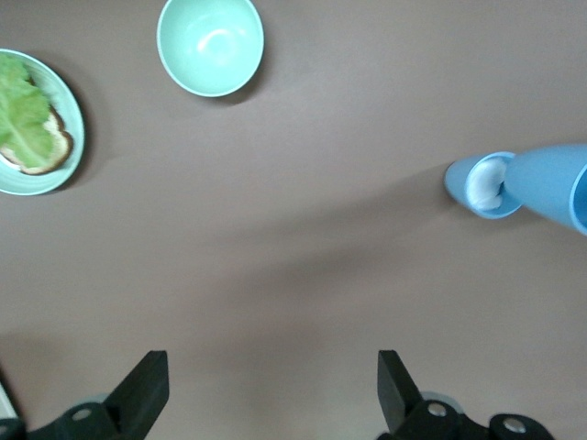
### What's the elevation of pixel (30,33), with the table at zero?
Its height is 0 mm.

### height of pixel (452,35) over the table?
It's 0 mm up.

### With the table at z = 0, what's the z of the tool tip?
The drop is 384 mm.

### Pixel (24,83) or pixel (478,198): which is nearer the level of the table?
Pixel (24,83) is lower.

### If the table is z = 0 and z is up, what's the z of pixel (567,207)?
It's 203 mm up.

